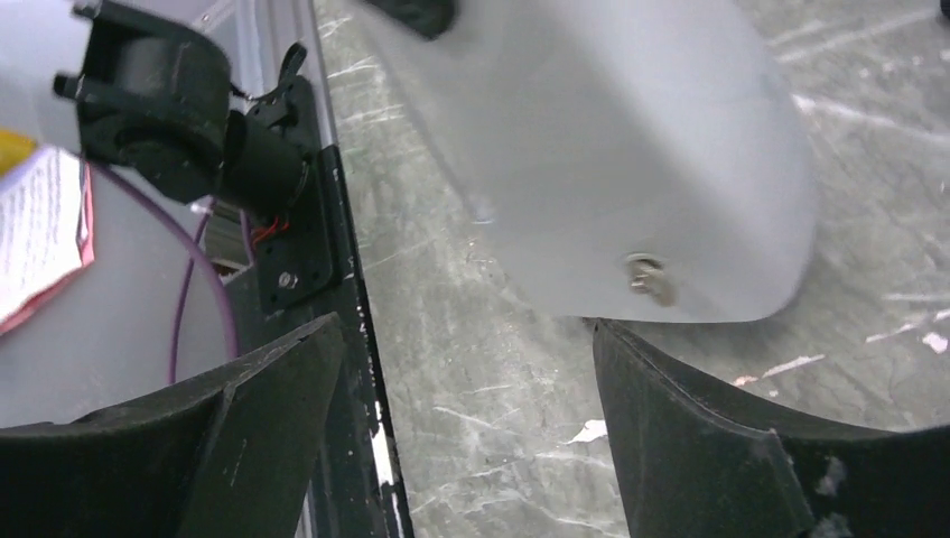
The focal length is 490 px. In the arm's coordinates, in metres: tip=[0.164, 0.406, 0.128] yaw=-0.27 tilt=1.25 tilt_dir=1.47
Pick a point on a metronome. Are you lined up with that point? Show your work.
Metronome: pixel (627, 157)
Where the gripper would land, going straight down: (580, 371)
Gap right in the picture ~ 0.055 m
Gap up in the picture ~ 0.041 m
Picture right, in the arm's axes = (cos(yaw), sin(yaw)) = (cos(-0.27), sin(-0.27)) = (0.964, -0.267)
Picture up, in the arm's axes = (-sin(yaw), cos(yaw)) = (0.267, 0.964)
Move = gap right * picture right + gap up * picture up = 0.055 * (0.964, -0.267) + 0.041 * (0.267, 0.964) = (0.064, 0.025) m
Goal = tip + move = (0.164, 0.406) + (0.064, 0.025) = (0.228, 0.431) m
Length of the move = sqrt(0.064**2 + 0.025**2) = 0.069 m
Lined up (within 0.02 m)? 0.069 >= 0.02, so no
